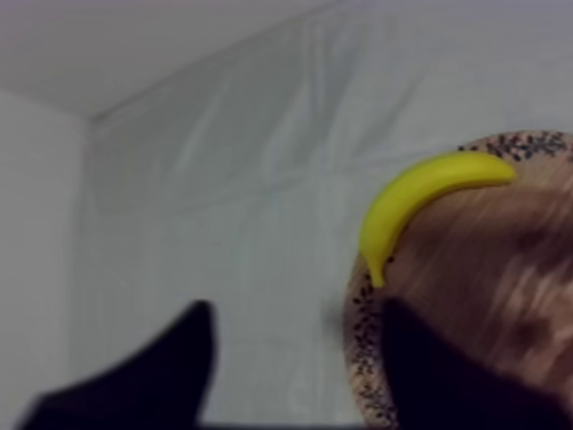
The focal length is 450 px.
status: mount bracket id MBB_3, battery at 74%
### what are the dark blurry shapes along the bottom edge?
they look like the fingers of the gripper.

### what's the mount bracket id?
the mount bracket id is MBB_3.

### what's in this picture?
a yellow banana rests on the edge of a round brownish object with a dark speckled rim, on a pale surface, with dark gripper fingers at the bottom.

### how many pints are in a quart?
2 pints

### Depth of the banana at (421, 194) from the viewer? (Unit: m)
0.344 m

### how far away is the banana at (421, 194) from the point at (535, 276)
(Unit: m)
0.114 m

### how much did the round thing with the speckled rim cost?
can't tell from the photo

